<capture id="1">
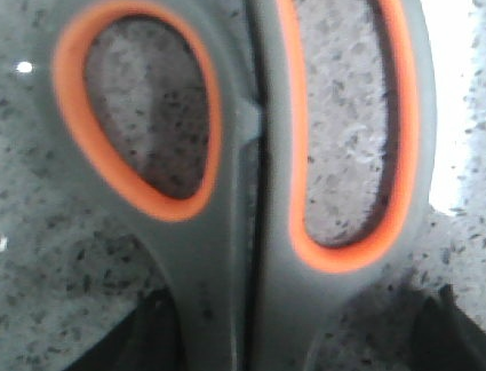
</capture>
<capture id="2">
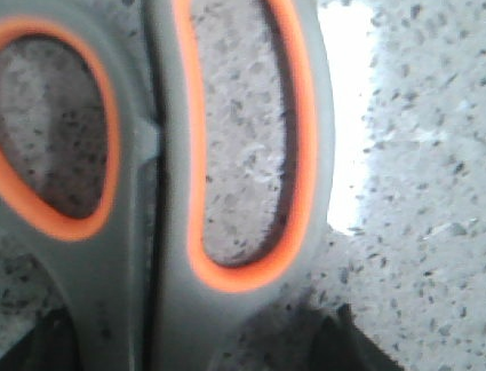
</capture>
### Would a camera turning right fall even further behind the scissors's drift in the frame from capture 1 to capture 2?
yes

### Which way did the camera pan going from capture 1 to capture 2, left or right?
right

